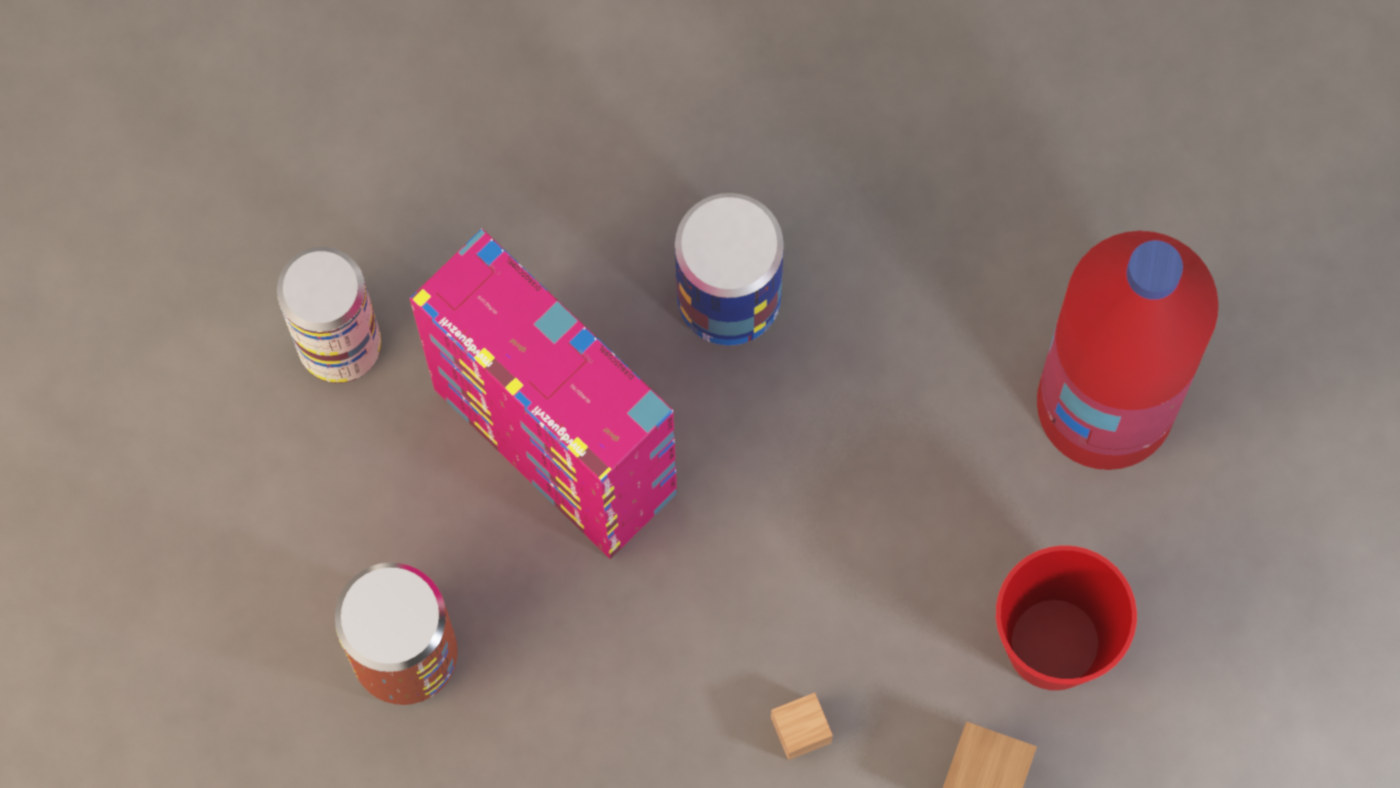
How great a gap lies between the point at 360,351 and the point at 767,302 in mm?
254

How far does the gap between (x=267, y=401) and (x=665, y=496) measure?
0.858 feet

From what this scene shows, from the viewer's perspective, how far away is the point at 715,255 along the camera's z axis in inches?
100.05

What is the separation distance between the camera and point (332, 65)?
2701 mm

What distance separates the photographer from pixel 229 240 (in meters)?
2.67

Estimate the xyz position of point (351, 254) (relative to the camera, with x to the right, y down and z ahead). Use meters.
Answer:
(-0.222, -0.089, 2.670)

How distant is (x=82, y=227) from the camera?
2.67 metres

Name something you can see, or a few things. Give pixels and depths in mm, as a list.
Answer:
- block [801,726]: 2564 mm
- can [329,314]: 2521 mm

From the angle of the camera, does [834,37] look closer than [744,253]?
No

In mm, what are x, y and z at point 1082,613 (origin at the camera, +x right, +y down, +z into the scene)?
(238, 136, 2606)

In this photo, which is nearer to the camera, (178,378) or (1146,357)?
(1146,357)

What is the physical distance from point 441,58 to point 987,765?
580mm

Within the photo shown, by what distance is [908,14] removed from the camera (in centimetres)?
270.7

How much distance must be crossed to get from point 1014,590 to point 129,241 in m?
0.61

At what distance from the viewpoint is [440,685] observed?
2.58m

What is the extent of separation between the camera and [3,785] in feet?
8.49

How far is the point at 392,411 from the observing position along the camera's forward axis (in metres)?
2.64
